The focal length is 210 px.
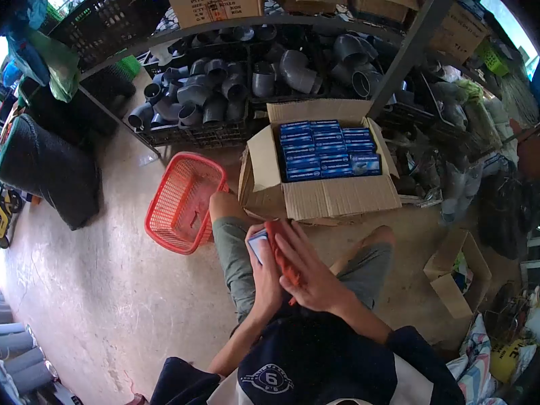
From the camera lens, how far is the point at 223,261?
537 millimetres

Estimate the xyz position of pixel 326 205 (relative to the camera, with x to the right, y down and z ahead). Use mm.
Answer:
(146, 9, 525)

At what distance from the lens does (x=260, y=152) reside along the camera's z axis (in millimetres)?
657

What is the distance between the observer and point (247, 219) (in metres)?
0.573

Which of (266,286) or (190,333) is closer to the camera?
(266,286)

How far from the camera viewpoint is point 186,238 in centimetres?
106.6

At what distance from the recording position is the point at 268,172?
2.025ft

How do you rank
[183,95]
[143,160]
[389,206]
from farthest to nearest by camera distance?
[143,160]
[183,95]
[389,206]

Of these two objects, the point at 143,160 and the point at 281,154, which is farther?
the point at 143,160

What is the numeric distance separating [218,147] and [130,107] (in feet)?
3.480

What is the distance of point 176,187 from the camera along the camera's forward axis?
1.030 metres

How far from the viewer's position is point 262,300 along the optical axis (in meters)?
0.321

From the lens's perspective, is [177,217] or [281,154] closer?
[281,154]

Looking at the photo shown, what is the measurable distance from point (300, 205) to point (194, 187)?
0.784m

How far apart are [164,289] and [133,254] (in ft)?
0.995

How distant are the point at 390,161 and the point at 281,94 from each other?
21.77 inches

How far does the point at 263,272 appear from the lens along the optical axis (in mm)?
323

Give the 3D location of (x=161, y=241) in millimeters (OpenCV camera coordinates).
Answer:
(-496, 176, 843)

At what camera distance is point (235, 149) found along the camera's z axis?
105.4cm

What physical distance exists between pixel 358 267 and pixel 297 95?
755mm

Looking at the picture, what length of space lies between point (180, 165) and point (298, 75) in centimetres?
72.5

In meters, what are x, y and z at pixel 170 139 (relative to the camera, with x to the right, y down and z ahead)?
(-0.562, -0.363, 1.041)

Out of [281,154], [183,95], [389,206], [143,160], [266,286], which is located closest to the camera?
[266,286]
